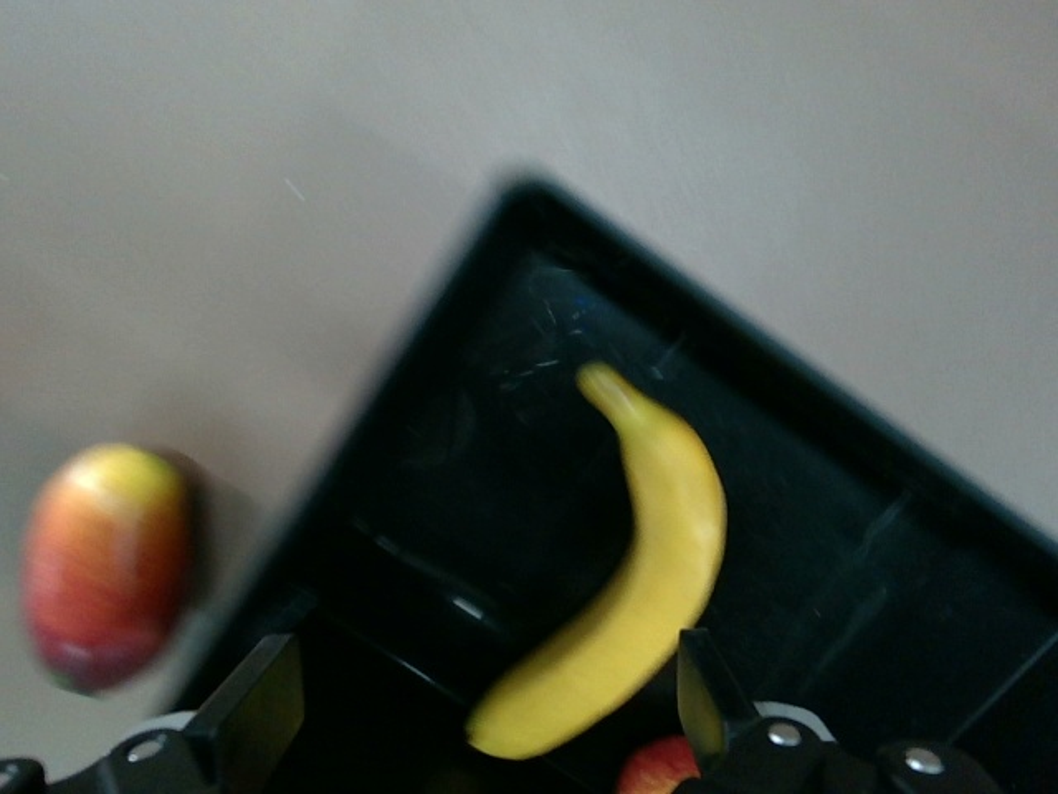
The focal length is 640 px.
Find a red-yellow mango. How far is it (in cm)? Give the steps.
Pixel: (101, 564)
Edge pixels: (92, 692), (125, 446)
Size in pixels = √((125 − 92)² + (692 − 446)²) = 248 px
True size ≈ 11.5 cm
Distance from the camera = focal length × true size / size in pixels = 640 × 11.5 / 248 = 29.7 cm
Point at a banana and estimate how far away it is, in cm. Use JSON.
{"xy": [637, 579], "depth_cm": 27.5}
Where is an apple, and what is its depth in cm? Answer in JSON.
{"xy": [662, 768], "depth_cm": 30.6}
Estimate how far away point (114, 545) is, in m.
0.282
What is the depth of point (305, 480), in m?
0.316
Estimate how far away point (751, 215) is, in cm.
27.5
